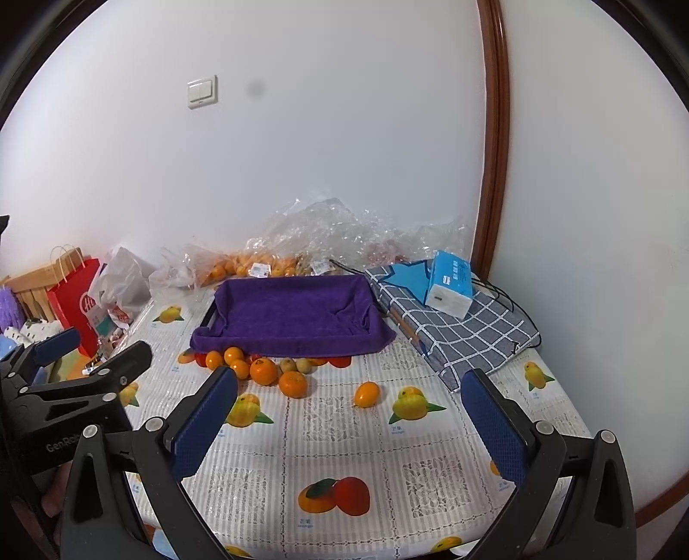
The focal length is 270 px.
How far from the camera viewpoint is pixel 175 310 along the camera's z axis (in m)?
0.529

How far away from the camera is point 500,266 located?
0.710m

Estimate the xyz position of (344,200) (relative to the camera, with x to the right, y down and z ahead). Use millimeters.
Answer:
(-15, -250, 685)

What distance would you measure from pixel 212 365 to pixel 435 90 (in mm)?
821

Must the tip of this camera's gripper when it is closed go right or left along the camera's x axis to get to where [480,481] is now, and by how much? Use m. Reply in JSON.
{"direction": "right", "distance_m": 0.164}

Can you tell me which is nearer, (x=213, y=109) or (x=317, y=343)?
(x=317, y=343)

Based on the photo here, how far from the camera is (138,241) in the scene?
66.2 centimetres

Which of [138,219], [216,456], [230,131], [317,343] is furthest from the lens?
[138,219]

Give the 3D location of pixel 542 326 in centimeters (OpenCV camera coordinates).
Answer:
(48.8, 8.5, 53.6)

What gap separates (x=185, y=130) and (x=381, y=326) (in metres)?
0.718

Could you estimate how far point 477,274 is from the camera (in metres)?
0.794

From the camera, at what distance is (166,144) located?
527 mm

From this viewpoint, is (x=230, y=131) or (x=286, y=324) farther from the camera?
(x=230, y=131)

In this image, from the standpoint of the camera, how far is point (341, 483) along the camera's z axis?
25.6 cm

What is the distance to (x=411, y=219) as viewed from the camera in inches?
28.67

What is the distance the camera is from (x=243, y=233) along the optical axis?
699 millimetres

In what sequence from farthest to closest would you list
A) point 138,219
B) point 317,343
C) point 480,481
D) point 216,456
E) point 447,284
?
1. point 138,219
2. point 447,284
3. point 317,343
4. point 216,456
5. point 480,481

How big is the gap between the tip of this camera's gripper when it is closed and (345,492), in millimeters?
230

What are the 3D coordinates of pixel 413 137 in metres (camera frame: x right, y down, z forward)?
(0.170, -0.413, 0.605)

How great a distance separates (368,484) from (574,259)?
572 mm

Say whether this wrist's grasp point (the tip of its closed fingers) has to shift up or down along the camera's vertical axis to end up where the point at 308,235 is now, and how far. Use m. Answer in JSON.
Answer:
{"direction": "up", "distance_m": 0.188}

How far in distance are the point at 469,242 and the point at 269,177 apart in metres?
0.628

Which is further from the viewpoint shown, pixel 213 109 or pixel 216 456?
pixel 213 109

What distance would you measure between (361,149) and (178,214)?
559 mm

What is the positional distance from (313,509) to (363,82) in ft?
2.752

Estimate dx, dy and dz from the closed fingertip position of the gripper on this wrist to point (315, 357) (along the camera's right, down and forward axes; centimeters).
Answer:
(-5.8, 7.2, 30.5)

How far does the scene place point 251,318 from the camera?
0.516 metres
